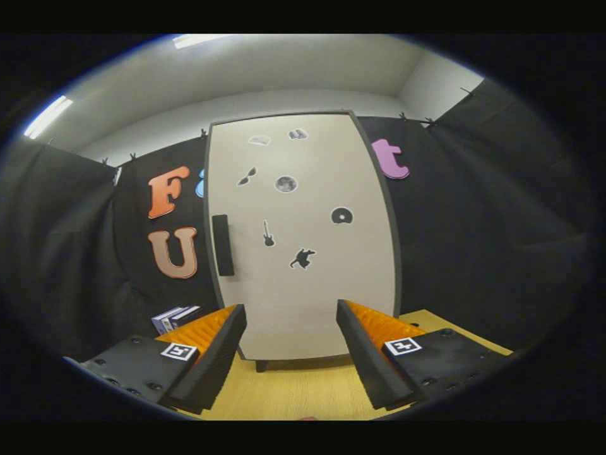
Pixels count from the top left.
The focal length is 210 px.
Looking at this photo, is point (419,191) or point (247,268) farther from where the picture was taken?
Point (419,191).
Quick one: depth of the closed cabinet door near (302,253)?
46.4 cm.
i need the depth for point (229,242)
45.0 cm.
